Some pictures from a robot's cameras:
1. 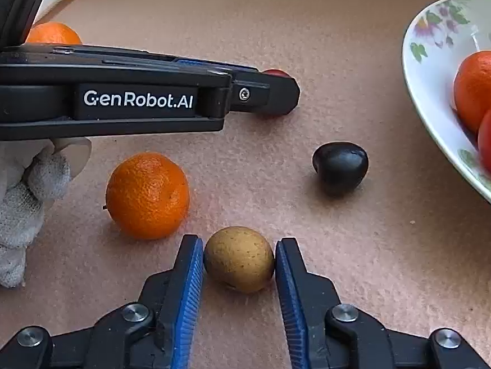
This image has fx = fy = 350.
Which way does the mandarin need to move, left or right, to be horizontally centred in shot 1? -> right
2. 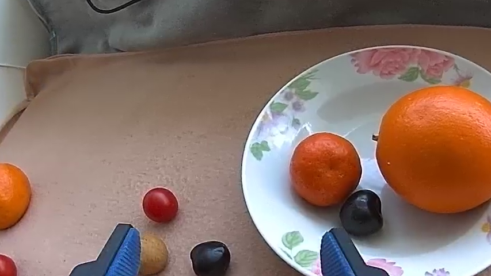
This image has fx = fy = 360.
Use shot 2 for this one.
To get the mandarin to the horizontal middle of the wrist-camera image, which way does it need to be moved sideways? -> left
